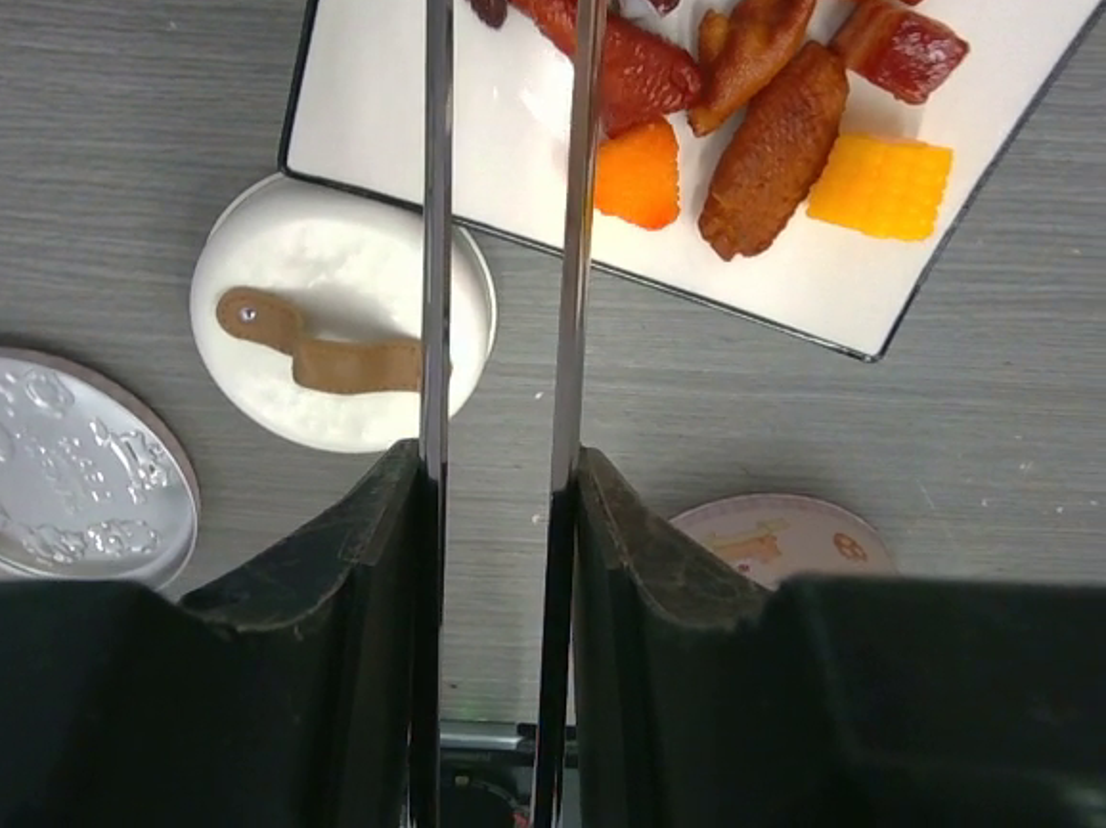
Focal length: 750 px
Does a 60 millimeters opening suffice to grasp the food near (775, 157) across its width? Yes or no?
yes
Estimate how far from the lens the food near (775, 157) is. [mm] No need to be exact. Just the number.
225
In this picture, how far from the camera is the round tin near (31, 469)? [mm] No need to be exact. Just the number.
322
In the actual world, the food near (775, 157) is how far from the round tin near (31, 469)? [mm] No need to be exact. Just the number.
320
